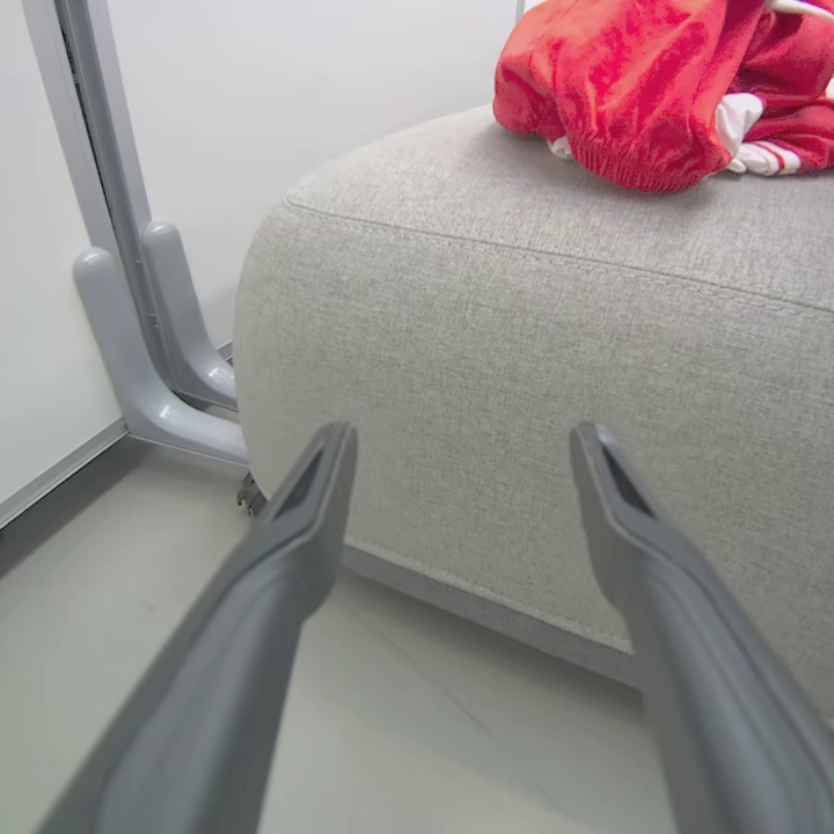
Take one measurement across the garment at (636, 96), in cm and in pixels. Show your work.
Real span ~ 18.3 cm
Opposite edges: (495, 96), (827, 96)
Span in pixels = 827 - 495 = 332 px
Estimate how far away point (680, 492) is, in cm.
26.4
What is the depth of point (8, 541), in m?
0.515
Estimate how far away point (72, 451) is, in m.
0.502
